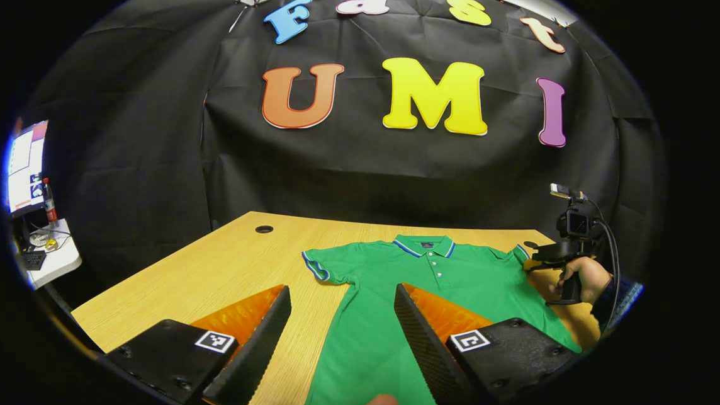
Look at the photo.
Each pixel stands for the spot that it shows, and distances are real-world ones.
Report the point-to-point distance between the spot at (332, 112) and the spot at (362, 152). Reply in plain English.
Answer:
Straight-line distance, the spot at (332, 112) to the spot at (362, 152): 182 mm.
In this picture, how far from the camera is the spot at (473, 245)? Answer in a sentence.
Answer:
As far as I can tell, the spot at (473, 245) is 465 mm from the camera.
Which of these is closer to the viewer: the spot at (362, 152) or the spot at (378, 319)? Answer in a sentence.
Answer:
Comparing how far the spot at (362, 152) and the spot at (378, 319) are from the camera, the nearer is the spot at (378, 319).
